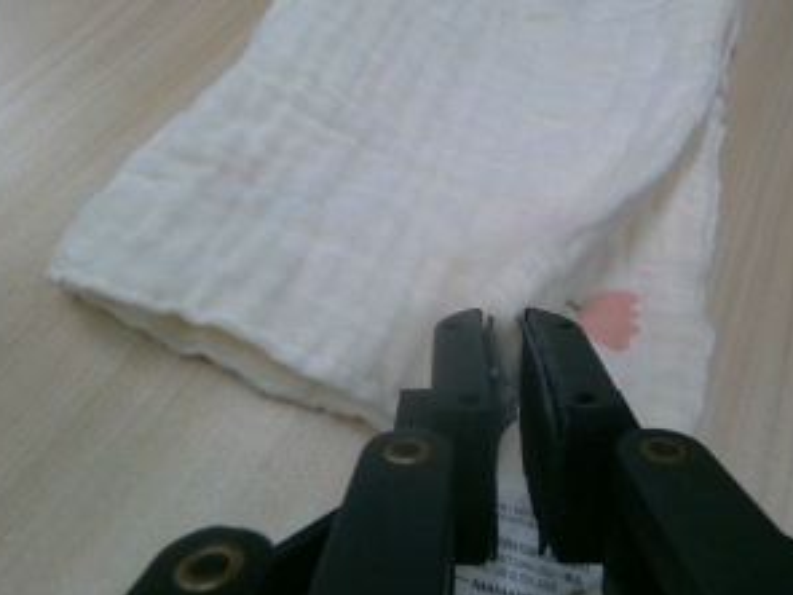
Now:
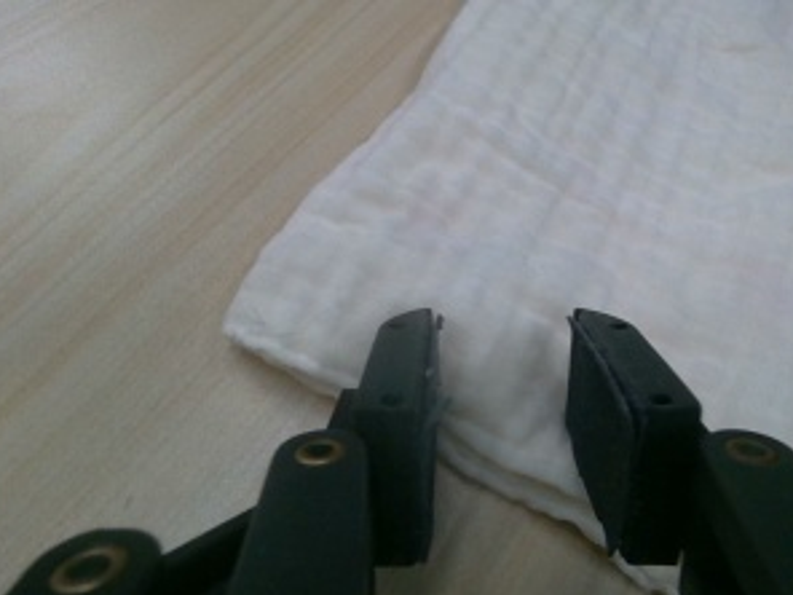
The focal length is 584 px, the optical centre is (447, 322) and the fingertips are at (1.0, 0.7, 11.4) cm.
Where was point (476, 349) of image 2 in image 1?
[269, 278]
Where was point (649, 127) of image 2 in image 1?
[449, 87]
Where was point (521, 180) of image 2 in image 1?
[322, 136]
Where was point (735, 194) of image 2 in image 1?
[523, 140]
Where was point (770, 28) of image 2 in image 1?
[566, 2]
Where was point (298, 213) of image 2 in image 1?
[119, 173]
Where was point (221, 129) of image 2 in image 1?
[61, 105]
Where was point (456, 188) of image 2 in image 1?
[262, 145]
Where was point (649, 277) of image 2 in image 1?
[439, 212]
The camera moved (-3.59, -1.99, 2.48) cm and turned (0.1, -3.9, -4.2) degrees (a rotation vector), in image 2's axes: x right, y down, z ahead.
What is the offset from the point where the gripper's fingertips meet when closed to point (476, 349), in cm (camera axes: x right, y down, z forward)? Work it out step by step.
Same point in image 1: (269, 278)
Lens distortion: small
With the camera's turn undone = (269, 278) rotated by (-0.1, 3.9, 4.2) degrees = (315, 269)
Disparity in x = 315 - 476 = -161 px
Pixels from centre = 315 - 447 = -132 px
Depth = (focal length × move right - pixels from centre × move ahead) / disparity = (584 × (-3.59) - (-132) × 2.48) / (-161) = (-2096.56 - (-327.36)) / (-161) = -1769.2 / (-161) = 11.0 cm
Right of the camera = (x - centre x) × depth / focal length = (476 - 447) × 11.0 / 584 = 0.5 cm
Down from the camera = (y - centre y) × depth / focal length = (349 - 322) × 11.0 / 584 = 0.5 cm
From the fingertips = (right, down, depth) - fingertips = (0.5, 0.5, 11.0) - (1.0, 0.7, 11.4) = (-0.5, -0.2, -0.4) cm
Would the fingertips close on that exact spot? yes
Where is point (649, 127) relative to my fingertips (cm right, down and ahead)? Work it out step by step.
Same point in image 1: (449, 87)
Lens distortion: small
With the camera's turn undone = (449, 87) rotated by (-0.1, 3.9, 4.2) degrees = (506, 90)
Disparity in x = 506 - 649 = -143 px
Pixels from centre = 506 - 447 = 59 px
Depth = (focal length × move right - pixels from centre × move ahead) / disparity = (584 × (-3.59) - 59 × 2.48) / (-143) = (-2096.56 - 146.32) / (-143) = -2242.88 / (-143) = 15.7 cm
Right of the camera = (x - centre x) × depth / focal length = (649 - 447) × 15.7 / 584 = 5.4 cm
Down from the camera = (y - centre y) × depth / focal length = (127 - 322) × 15.7 / 584 = -5.2 cm
From the fingertips = (right, down, depth) - fingertips = (5.4, -5.2, 15.7) - (1.0, 0.7, 11.4) = (4.4, -5.9, 4.3) cm
Would the fingertips close on that exact spot? no
